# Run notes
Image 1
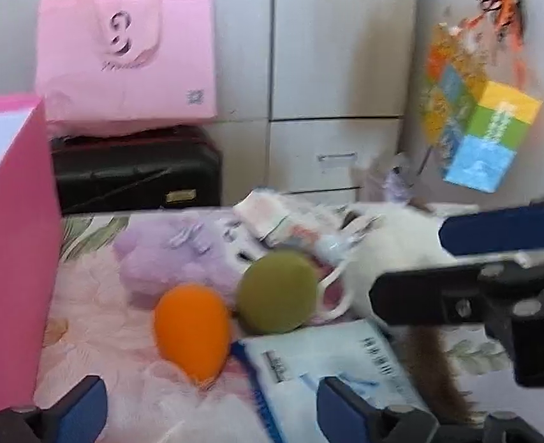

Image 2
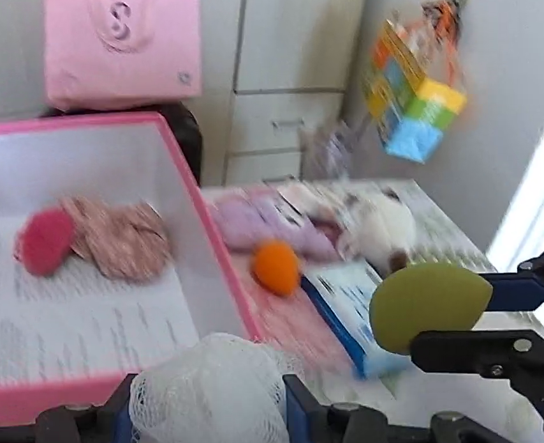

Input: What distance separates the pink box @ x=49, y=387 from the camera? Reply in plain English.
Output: It's roughly 19.5 cm from the lens.
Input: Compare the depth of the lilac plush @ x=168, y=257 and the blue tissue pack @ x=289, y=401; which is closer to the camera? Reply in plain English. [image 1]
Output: It's the blue tissue pack.
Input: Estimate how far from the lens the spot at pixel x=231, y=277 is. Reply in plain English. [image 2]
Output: Estimated at 28.3 cm.
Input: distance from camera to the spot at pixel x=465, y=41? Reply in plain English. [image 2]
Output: 90.4 cm.
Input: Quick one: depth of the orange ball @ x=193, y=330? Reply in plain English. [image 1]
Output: 22.2 cm, roughly.
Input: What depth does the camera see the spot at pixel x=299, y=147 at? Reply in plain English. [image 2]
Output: It's about 141.2 cm away.
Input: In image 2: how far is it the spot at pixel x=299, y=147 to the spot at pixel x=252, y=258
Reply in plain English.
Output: About 98.8 cm, straight-line.
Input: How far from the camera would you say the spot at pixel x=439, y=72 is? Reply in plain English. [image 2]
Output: Roughly 89.5 cm.
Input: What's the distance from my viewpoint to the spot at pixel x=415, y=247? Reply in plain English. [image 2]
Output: I'd say 53.3 cm.
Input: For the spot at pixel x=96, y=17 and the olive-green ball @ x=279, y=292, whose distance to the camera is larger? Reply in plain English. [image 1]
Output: The spot at pixel x=96, y=17, I'd say.
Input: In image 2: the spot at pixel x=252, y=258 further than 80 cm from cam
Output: No.
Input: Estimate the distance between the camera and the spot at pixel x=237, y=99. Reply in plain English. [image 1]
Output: It's about 100.1 cm away.
